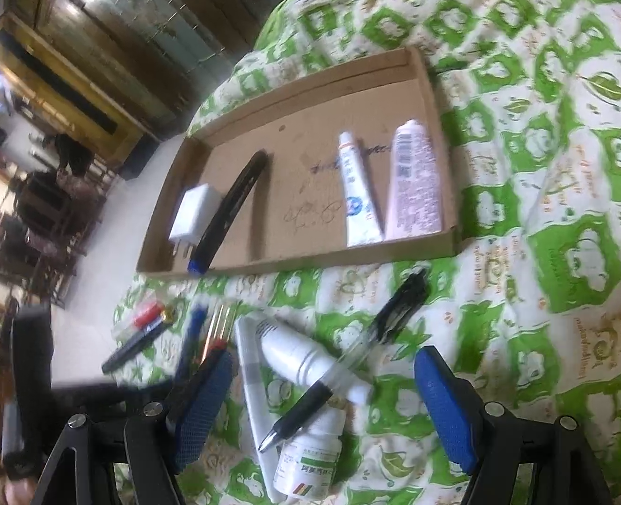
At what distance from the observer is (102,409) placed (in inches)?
6.31

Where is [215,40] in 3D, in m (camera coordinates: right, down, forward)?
(-0.502, -1.120, 1.147)

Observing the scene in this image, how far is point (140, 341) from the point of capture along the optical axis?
256mm

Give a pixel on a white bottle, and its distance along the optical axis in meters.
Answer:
(301,358), 0.158 meters

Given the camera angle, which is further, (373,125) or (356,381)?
(373,125)

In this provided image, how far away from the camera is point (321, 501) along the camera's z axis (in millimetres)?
125

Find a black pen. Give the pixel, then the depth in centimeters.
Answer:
(342,362), 14.9 centimeters

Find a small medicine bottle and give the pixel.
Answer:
(310, 461)

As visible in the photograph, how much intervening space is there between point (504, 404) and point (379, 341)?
3.12 inches

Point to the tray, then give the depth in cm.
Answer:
[206,151], 36.6 cm

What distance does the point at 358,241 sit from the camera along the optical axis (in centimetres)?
19.0

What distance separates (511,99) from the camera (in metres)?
0.150

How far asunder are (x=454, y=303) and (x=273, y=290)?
0.128m

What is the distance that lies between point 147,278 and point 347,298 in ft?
0.822

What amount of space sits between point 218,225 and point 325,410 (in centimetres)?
15.6

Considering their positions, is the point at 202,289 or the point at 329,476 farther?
the point at 202,289

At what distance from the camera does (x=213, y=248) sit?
21.1 cm

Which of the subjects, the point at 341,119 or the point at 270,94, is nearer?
the point at 341,119

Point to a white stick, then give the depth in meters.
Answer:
(254, 399), 0.157 meters

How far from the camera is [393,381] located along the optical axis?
0.144m

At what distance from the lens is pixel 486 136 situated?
168 millimetres

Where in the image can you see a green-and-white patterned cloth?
(553, 239)

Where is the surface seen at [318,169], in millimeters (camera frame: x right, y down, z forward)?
(6, -71, 240)
